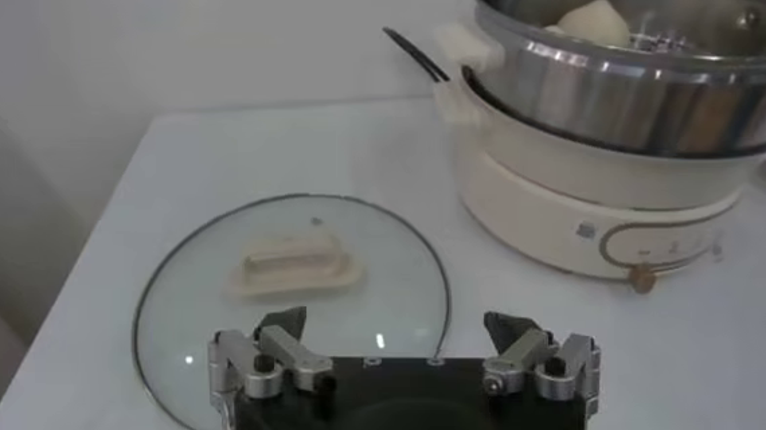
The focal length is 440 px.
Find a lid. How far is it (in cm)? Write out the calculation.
Location: (324, 253)
Endpoints: (136, 364), (427, 244)
Span in pixels = sqrt((427 - 136)^2 + (364 - 244)^2) = 315 px
Real span: about 27.6 cm
Depth = focal length * real span / span in pixels = 440 * 27.6 / 315 = 38.6 cm
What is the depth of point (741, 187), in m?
0.375
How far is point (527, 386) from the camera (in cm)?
15.5
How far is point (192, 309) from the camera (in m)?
0.382
